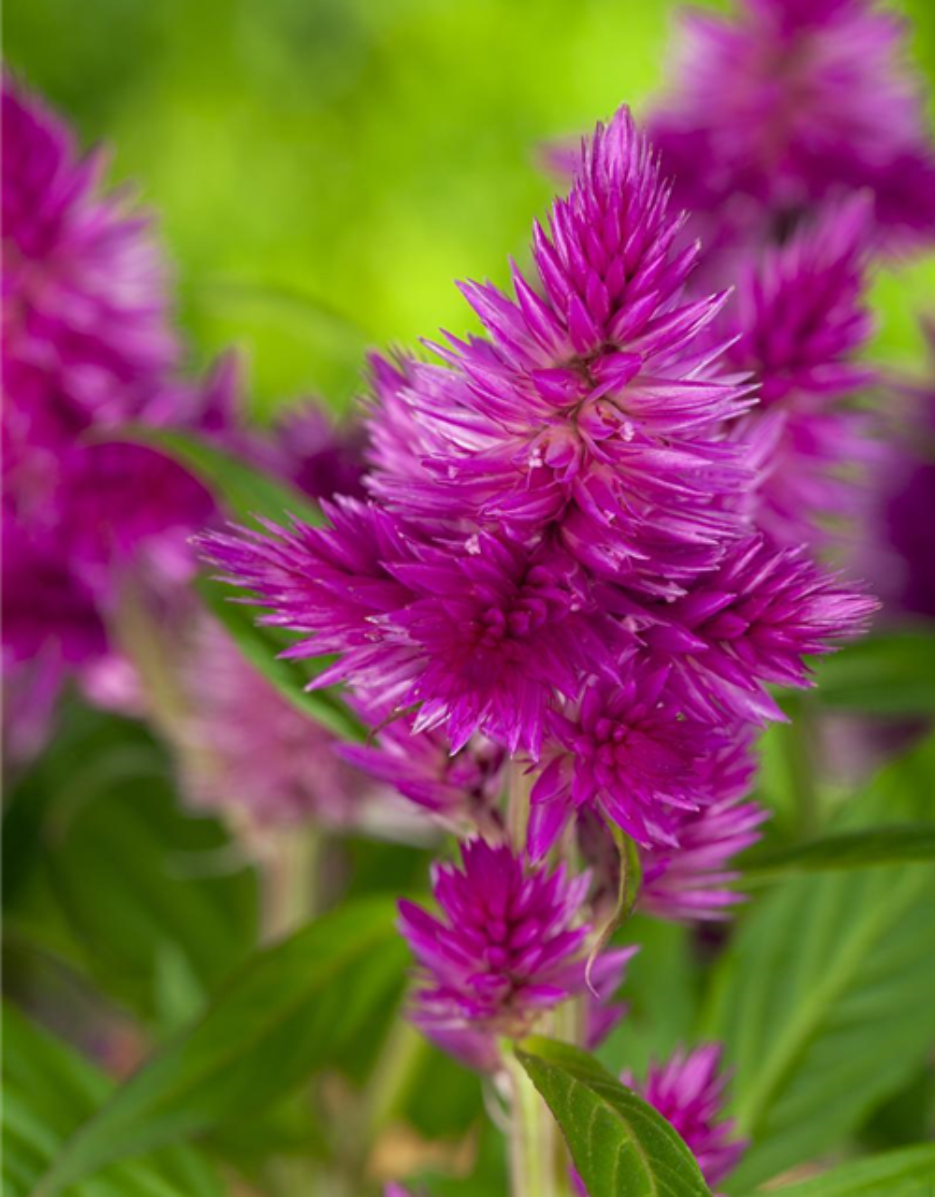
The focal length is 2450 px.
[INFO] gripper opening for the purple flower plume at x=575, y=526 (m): 0.067
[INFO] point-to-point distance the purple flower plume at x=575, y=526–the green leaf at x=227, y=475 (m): 0.078
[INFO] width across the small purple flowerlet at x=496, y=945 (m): 0.024
